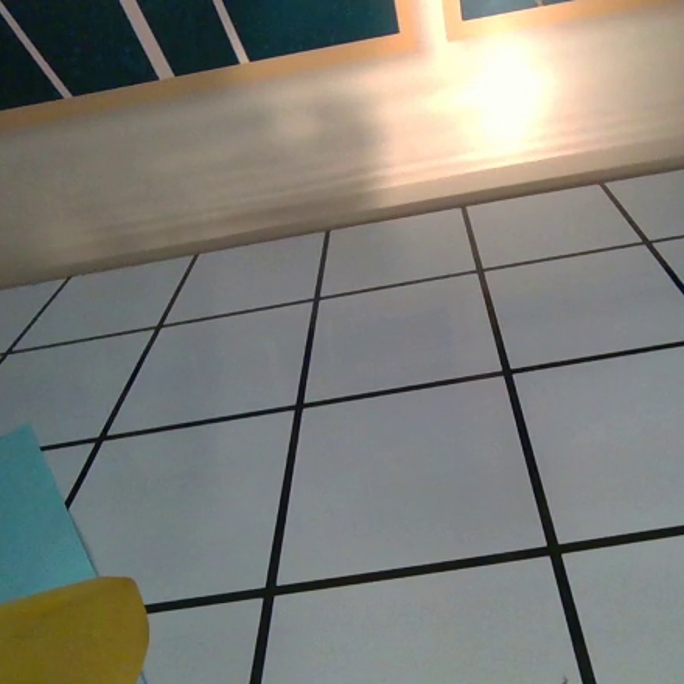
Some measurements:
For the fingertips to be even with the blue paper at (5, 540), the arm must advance 12.9cm.
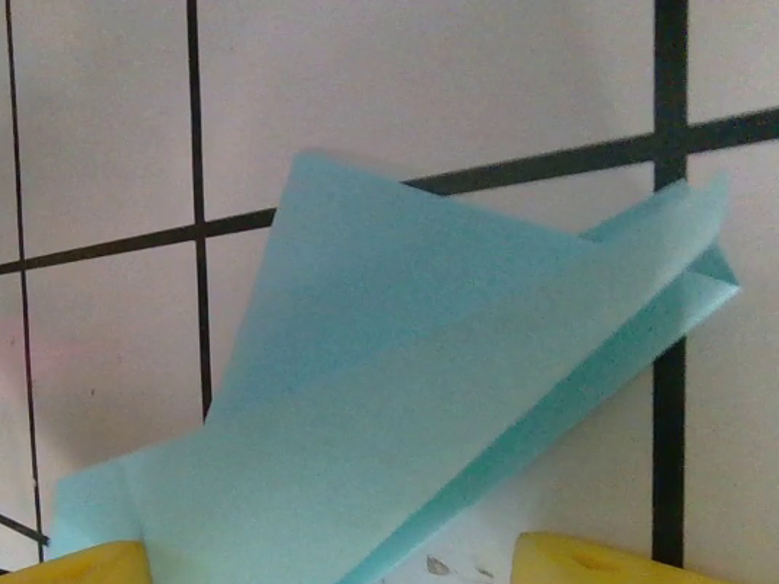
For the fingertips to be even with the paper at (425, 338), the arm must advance 2.4cm.
